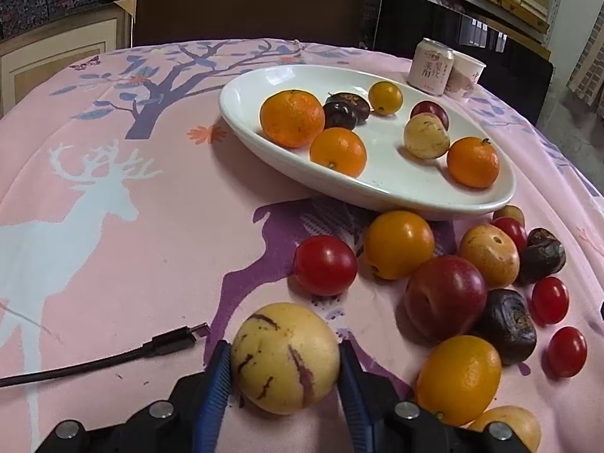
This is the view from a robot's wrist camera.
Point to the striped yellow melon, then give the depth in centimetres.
column 285, row 358, 10.0 centimetres

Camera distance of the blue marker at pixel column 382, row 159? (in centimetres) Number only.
not in the image

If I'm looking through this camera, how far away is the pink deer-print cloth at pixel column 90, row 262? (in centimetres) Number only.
15.2

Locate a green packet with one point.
not in view

